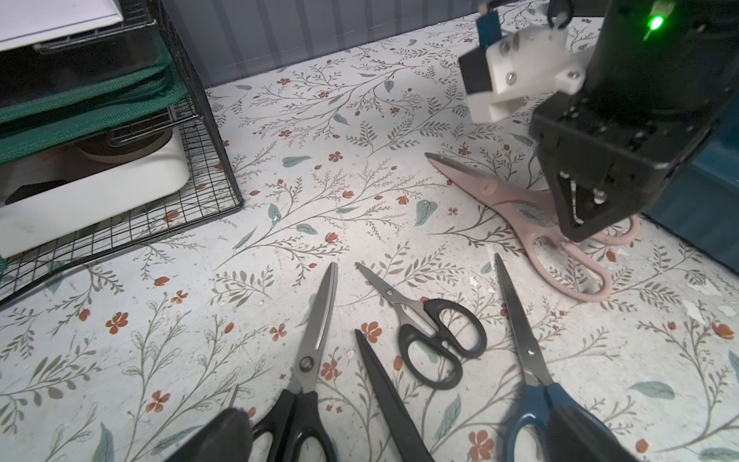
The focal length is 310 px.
**whats closer to the camera the surface at (537, 234) or the surface at (427, 324)**
the surface at (427, 324)

**quick check: the surface at (464, 261) or the surface at (432, 61) closer to cam?**
the surface at (464, 261)

**how far is it the surface at (425, 140) to the surface at (432, 61)
Report lengths in centimeters.**
19.0 centimetres

**Camera-to-surface at (567, 244) range? Report lengths in centimeters.**
24.8 centimetres

**the depth at the surface at (425, 140)? Report lengths in centimeters.**
36.0 centimetres

